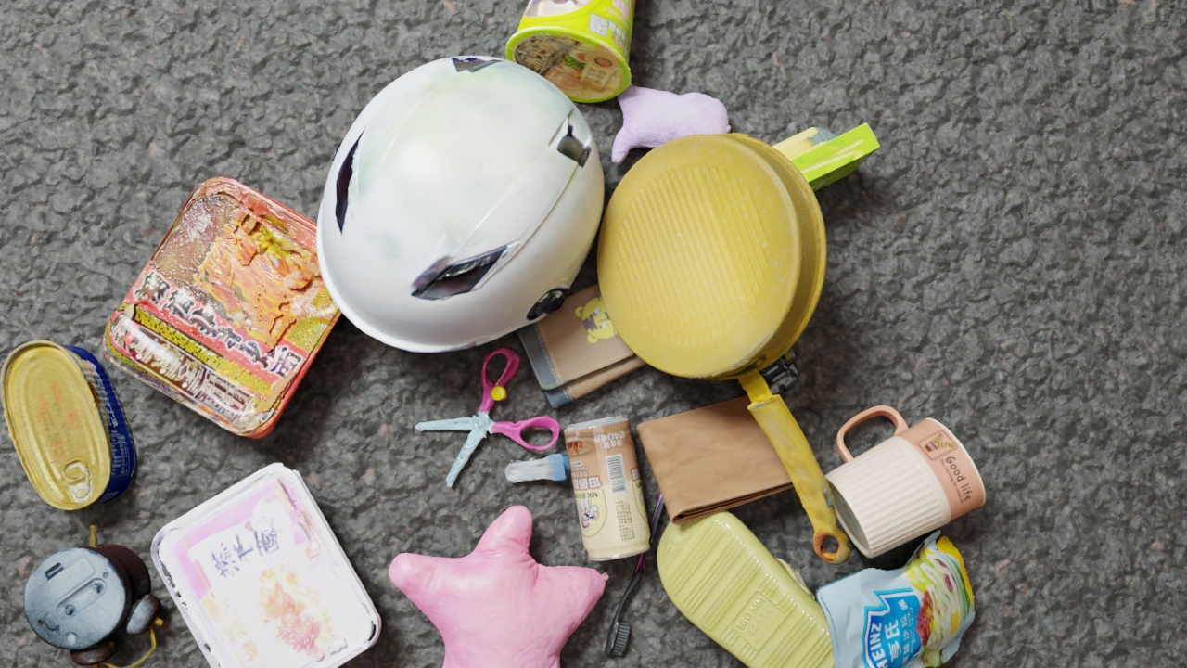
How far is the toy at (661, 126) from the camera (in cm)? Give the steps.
Edges: (611, 153), (729, 118)
Physical size parallel to the image plane ≈ 11.2 cm
Apparent size = √((729 − 611)² + (153 − 118)²) = 123 px
Focal length ≈ 850 px
Depth = focal length × physical size ÷ apparent size = 850 × 11.2 ÷ 123 = 77.4 cm
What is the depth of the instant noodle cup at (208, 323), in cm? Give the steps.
Edges: (288, 208), (173, 399)
Physical size parallel to the image plane ≈ 19.2 cm
Apparent size = √((288 − 173)² + (399 − 208)²) = 223 px
Depth = focal length × physical size ÷ apparent size = 850 × 19.2 ÷ 223 = 73.2 cm
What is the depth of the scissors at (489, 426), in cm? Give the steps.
Edges: (447, 486), (558, 421)
Physical size parallel to the image plane ≈ 11.4 cm
Apparent size = √((558 − 447)² + (486 − 421)²) = 129 px
Depth = focal length × physical size ÷ apparent size = 850 × 11.4 ÷ 129 = 75.1 cm
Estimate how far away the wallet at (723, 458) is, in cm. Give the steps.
Edges: (653, 475), (767, 437)
Physical size parallel to the image plane ≈ 10.3 cm
Apparent size = √((767 − 653)² + (475 − 437)²) = 120 px
Depth = focal length × physical size ÷ apparent size = 850 × 10.3 ÷ 120 = 73.0 cm
